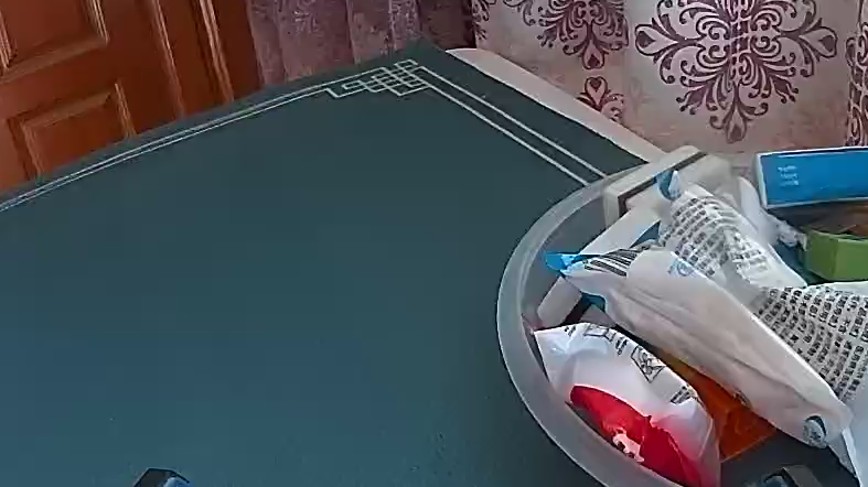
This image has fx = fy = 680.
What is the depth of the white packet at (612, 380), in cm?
20.8
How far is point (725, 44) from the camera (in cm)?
38.1
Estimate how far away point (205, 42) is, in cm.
94.5
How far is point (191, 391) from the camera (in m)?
0.277
